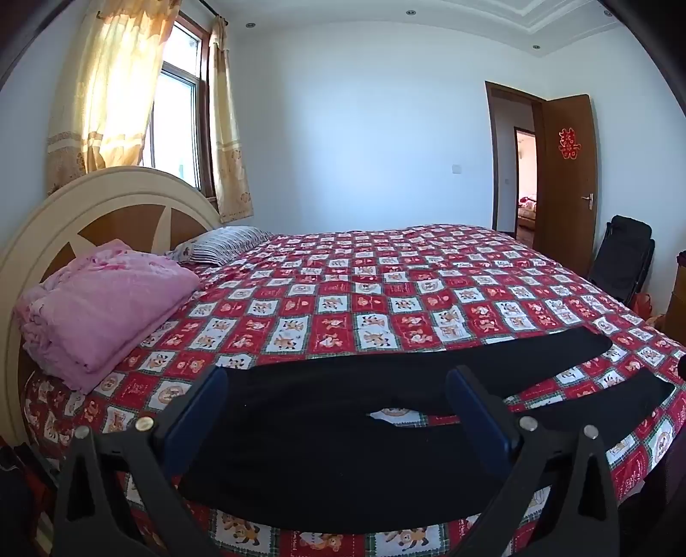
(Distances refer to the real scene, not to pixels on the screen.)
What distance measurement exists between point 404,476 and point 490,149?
283.9cm

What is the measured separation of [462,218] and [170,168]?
2538mm

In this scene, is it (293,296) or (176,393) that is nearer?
(176,393)

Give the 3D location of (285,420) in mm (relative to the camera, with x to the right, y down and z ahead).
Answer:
(-67, 175, 326)

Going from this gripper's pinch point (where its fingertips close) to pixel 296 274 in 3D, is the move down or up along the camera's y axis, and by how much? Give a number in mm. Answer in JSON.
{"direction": "up", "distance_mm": 99}

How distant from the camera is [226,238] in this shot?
1269mm

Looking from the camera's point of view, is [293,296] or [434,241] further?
[434,241]

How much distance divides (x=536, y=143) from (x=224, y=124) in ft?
10.852

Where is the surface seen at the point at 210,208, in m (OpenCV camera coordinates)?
(-0.829, -0.558, 1.552)

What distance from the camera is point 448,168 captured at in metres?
2.145

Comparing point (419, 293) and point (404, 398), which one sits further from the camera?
point (419, 293)

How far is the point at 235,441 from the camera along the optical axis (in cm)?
28.6

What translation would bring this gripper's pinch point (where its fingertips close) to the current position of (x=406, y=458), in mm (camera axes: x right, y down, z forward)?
(88, 170, 139)

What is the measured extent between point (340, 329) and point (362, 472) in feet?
1.129

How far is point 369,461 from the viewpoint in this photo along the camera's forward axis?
0.889 feet

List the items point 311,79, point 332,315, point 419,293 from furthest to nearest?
point 311,79 → point 419,293 → point 332,315

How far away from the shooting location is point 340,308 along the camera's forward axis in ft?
2.175

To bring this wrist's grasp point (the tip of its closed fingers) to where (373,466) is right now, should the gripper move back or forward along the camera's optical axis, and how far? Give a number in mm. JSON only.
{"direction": "forward", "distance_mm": 134}

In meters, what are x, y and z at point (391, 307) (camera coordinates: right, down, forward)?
(0.145, 0.038, 0.666)

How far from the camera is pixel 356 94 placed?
191.0cm

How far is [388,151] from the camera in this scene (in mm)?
2132

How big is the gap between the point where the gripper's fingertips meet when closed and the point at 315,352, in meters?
0.384

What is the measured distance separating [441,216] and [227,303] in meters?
2.242

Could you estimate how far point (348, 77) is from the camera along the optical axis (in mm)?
1834

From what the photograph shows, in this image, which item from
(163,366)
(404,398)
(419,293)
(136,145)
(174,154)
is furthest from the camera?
(174,154)

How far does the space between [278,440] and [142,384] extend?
32.7 cm

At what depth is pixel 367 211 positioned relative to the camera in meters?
2.369
